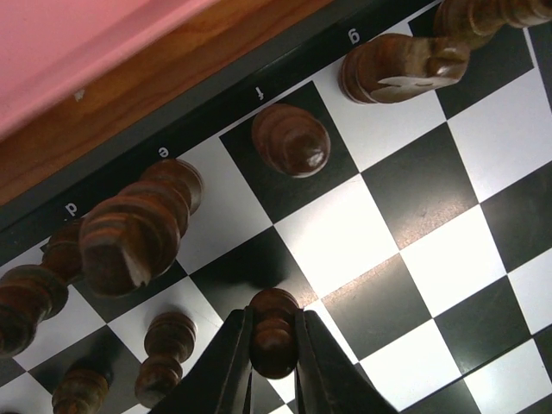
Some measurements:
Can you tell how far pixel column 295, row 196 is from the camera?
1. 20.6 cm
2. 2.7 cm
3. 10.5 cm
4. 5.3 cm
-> 3.
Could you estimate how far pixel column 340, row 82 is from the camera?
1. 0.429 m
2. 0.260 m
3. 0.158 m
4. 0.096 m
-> 4.
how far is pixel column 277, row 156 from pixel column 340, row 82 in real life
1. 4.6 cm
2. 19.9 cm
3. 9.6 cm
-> 1.
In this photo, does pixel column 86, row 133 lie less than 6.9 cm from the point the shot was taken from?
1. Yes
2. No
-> 2.
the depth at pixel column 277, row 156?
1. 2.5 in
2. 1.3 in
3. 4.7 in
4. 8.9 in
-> 1.
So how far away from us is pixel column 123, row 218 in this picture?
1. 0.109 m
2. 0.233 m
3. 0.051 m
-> 3.
